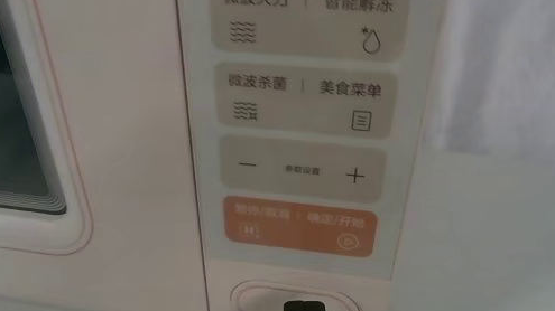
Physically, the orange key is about 2 inches in length.
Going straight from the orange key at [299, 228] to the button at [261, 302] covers 2 inches.
